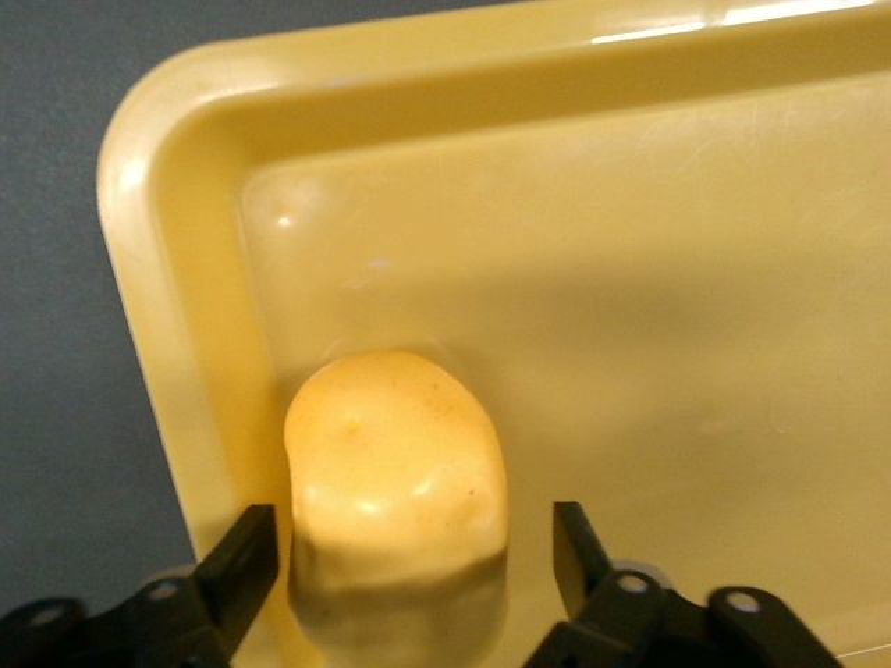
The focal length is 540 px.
Q: Which direction, left or right, aligns the end effector with the tray located at column 610, row 208?
A: right
Q: how much further does the gripper need to advance to be level with the tray located at column 610, row 208
No need to be exact.
A: roughly 1cm
